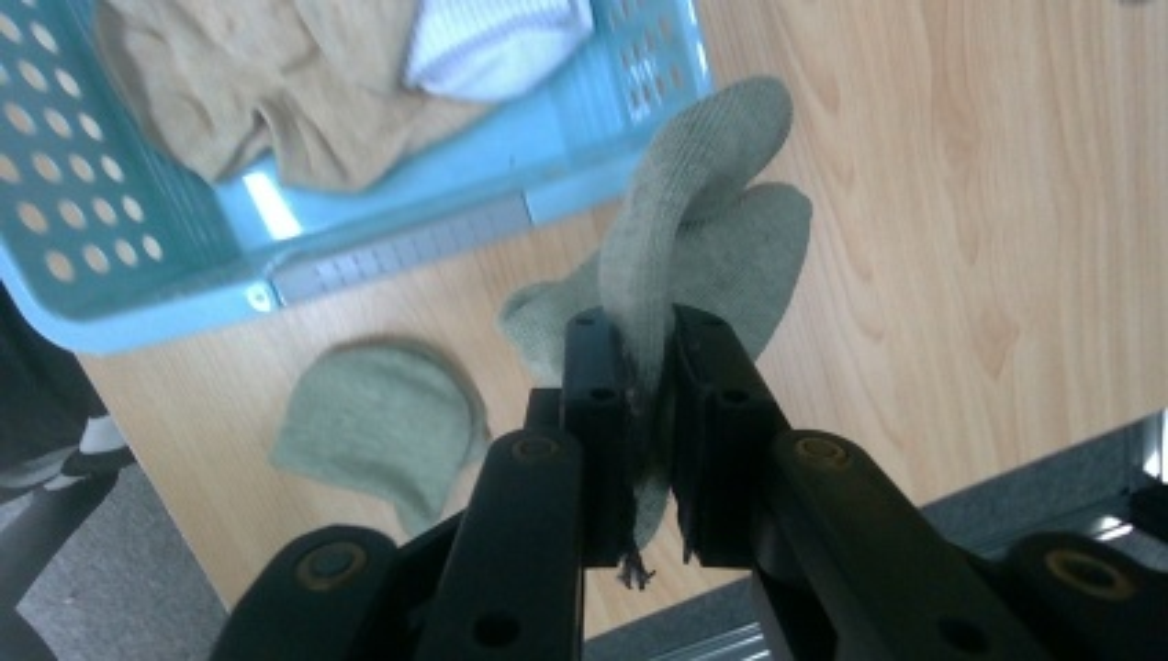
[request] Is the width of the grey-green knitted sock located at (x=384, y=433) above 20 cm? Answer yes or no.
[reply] No.
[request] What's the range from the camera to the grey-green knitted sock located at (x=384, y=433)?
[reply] Approximately 26.8 cm.
